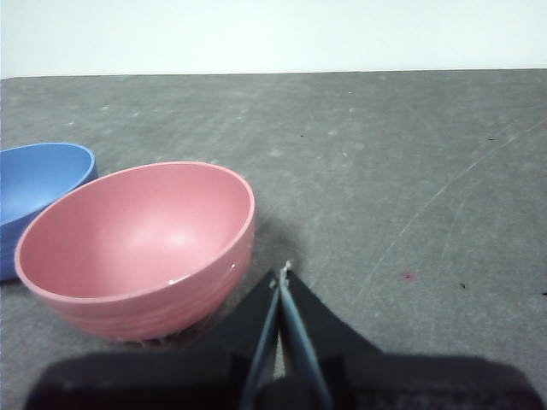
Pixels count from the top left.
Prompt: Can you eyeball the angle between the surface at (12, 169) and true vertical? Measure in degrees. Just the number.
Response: 19

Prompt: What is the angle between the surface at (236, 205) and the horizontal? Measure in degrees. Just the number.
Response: 67

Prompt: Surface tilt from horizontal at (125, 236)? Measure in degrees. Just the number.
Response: 46

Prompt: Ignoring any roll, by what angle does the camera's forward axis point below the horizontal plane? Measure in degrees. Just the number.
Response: 34

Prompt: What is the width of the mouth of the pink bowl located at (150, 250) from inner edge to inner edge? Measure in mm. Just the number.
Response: 147

